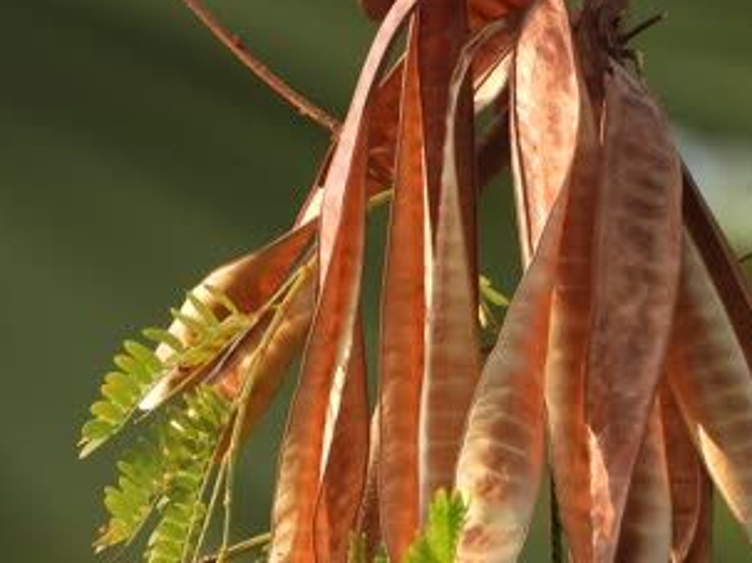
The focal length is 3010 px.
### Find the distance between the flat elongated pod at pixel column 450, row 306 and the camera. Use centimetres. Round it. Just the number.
75

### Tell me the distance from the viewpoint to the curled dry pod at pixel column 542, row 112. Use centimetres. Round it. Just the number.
76

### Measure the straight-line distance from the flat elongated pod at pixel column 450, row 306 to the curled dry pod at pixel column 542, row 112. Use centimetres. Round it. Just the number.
6

